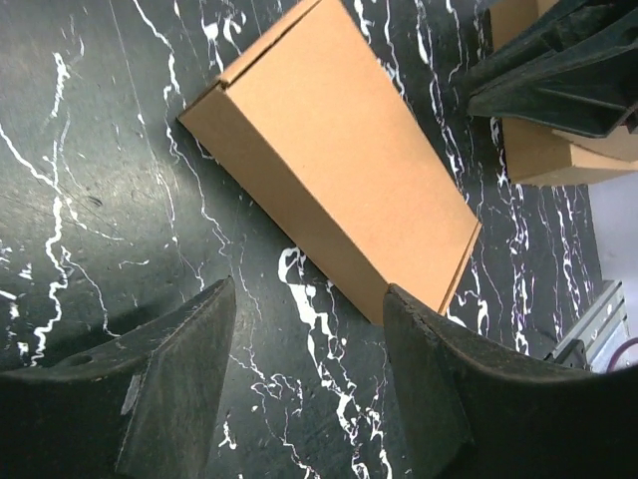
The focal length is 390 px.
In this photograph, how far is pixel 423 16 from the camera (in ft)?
1.08

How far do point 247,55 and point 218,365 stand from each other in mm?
123

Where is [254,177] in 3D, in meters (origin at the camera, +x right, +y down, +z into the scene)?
(-0.029, -0.033, 0.197)

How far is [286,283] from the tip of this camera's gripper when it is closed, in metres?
0.08

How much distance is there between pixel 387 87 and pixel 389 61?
0.10 meters

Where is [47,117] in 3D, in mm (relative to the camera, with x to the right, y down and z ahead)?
(-110, -52, 161)

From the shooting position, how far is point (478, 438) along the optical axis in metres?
0.06

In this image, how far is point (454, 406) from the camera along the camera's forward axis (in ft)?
0.24

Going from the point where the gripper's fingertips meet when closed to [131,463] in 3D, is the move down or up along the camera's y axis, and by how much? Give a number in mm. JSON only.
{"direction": "down", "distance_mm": 21}

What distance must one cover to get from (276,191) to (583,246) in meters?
0.52

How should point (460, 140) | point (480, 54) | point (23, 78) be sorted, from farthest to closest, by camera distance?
point (480, 54), point (460, 140), point (23, 78)

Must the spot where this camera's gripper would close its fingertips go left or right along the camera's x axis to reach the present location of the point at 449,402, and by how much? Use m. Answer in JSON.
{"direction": "right", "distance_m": 0.029}

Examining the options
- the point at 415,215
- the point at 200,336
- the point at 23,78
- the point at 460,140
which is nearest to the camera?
the point at 200,336

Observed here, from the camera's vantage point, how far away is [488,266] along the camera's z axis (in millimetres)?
374

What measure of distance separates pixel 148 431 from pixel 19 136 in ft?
0.47

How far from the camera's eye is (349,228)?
193 mm

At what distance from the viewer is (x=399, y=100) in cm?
22.3

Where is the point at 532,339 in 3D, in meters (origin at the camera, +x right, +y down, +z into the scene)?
(0.243, 0.107, 0.425)

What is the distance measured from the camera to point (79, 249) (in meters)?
0.17

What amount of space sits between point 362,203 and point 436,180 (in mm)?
68

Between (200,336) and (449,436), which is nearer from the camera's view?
(449,436)

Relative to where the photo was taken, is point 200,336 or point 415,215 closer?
point 200,336

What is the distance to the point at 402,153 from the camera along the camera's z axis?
0.728 ft

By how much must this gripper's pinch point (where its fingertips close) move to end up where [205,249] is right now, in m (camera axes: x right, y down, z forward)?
(-0.053, -0.015, 0.052)

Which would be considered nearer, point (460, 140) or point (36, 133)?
point (36, 133)

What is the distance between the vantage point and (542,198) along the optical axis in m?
0.46

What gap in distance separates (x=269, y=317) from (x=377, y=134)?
117mm
